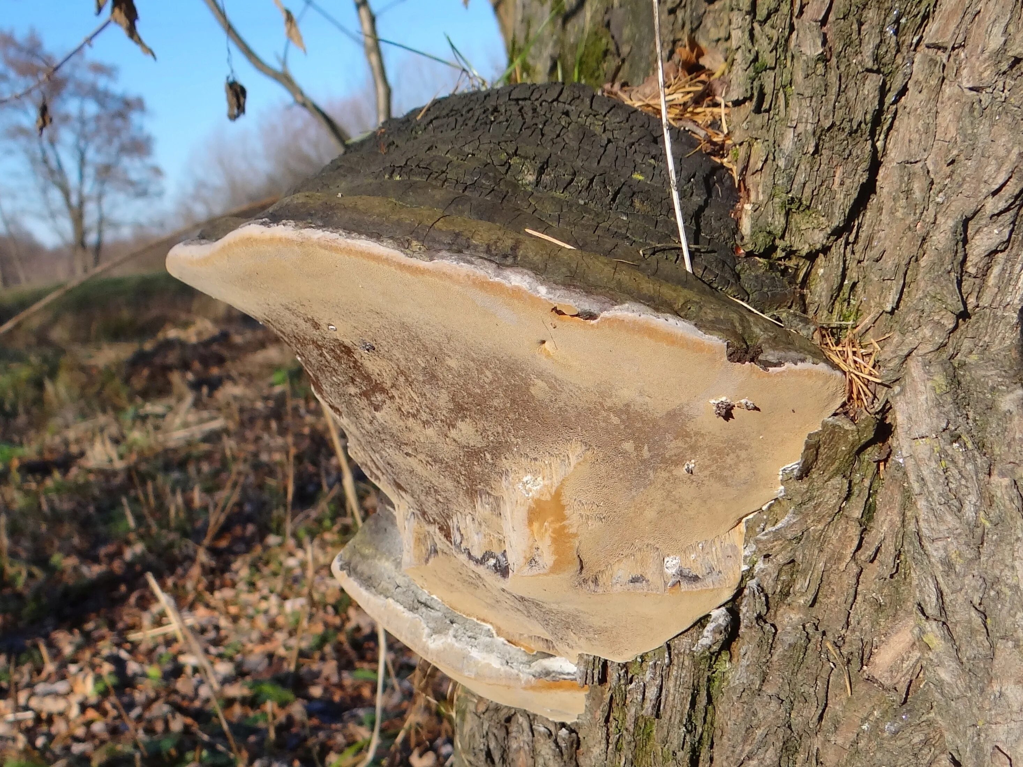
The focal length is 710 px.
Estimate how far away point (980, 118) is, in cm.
23.3
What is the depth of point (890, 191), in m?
0.25
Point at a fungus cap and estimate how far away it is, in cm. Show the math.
Pixel: (536, 418)
Edges: (183, 245), (741, 526)
Size in pixels = √((741 - 183)² + (526 - 245)²) = 625 px
Real size ≈ 21.0 cm
Depth = focal length · real size / size in pixels = 710 · 21.0 / 625 = 23.9 cm
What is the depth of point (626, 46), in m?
0.33
